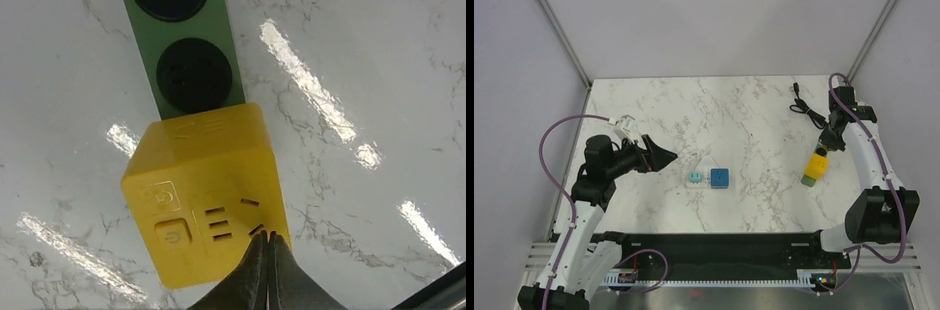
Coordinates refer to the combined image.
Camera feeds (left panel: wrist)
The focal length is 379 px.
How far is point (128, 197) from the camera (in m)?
0.140
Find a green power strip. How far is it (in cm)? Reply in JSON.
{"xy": [183, 44], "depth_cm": 17.9}
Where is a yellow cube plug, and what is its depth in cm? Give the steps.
Location: (208, 199)
Edges: (132, 214), (279, 180)
Span in pixels = sqrt((279 - 132)^2 + (214 - 180)^2) = 151 px
Actual span: about 5.7 cm
Depth = focal length * actual span / span in pixels = 379 * 5.7 / 151 = 14.3 cm
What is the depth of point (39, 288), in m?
0.270
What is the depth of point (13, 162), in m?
0.226
